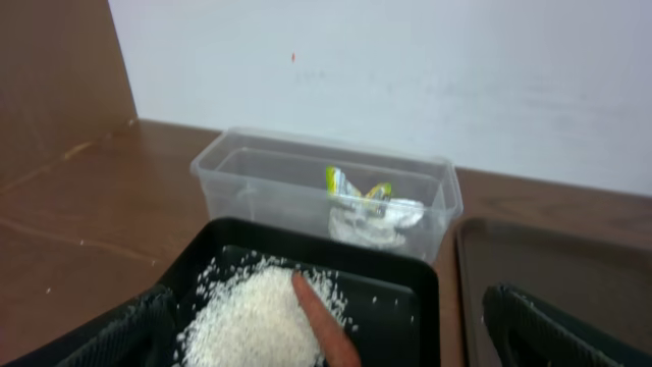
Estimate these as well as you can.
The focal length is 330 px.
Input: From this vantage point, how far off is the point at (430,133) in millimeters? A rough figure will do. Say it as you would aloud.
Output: six hundred eleven millimetres
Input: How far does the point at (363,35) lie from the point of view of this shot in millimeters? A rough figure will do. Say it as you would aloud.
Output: five hundred forty-five millimetres
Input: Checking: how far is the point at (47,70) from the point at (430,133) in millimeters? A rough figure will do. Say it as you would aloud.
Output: six hundred fifty-one millimetres
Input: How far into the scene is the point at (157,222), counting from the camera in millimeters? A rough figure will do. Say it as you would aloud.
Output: four hundred fifty-two millimetres
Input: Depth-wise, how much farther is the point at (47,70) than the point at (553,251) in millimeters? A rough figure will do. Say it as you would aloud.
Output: seventy-five millimetres
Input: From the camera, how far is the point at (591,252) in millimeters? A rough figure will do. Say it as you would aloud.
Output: four hundred fifty-three millimetres
